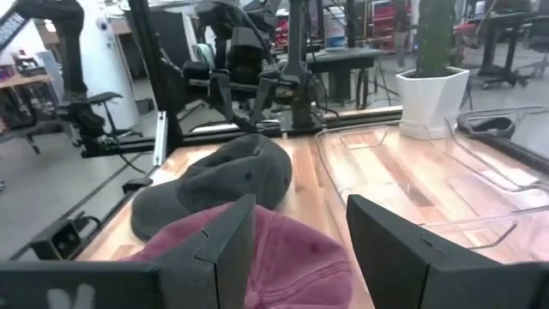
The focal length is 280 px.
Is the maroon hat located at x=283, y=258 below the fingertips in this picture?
yes

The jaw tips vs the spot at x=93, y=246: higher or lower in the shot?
higher

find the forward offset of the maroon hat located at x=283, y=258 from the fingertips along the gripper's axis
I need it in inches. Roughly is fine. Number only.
5

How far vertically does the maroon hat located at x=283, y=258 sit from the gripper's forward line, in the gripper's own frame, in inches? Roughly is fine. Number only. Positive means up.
-5

